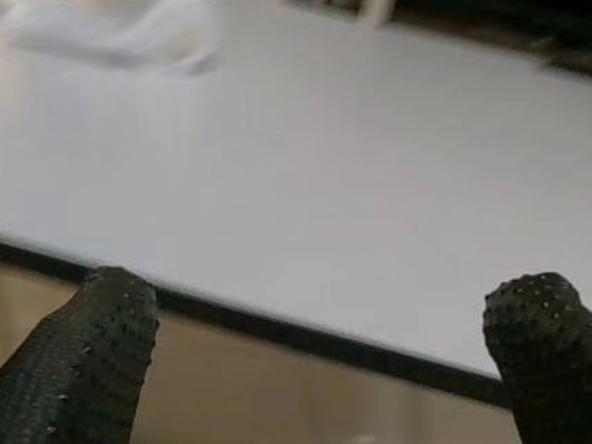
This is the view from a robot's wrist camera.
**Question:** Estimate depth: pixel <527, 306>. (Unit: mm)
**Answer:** 89 millimeters.

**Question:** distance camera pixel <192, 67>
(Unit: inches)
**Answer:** 17.4 inches.

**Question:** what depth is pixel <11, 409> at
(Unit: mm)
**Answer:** 59 millimeters.

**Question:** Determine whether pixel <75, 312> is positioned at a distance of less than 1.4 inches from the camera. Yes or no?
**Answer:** No.

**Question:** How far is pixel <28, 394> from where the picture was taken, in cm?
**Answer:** 6.1 centimeters.

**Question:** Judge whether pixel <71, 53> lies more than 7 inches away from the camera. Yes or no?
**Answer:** Yes.

